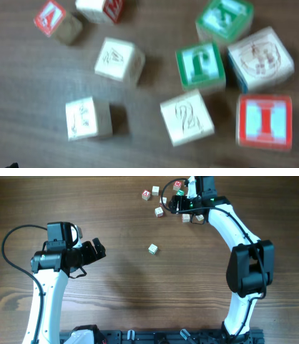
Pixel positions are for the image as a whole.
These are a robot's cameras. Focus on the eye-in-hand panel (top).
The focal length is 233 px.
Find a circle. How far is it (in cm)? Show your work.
Pixel: (261, 59)
Opposite edges: (258, 43), (263, 78)
Span in the image = √((263 - 258)² + (78 - 43)²) = 35 px
Actual span ≈ 2.4 cm
Depth = focal length · actual span / span in the image = 233 · 2.4 / 35 = 16.0 cm
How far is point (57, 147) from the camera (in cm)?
23.3
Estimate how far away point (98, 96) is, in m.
0.23
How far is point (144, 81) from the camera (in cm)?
21.2
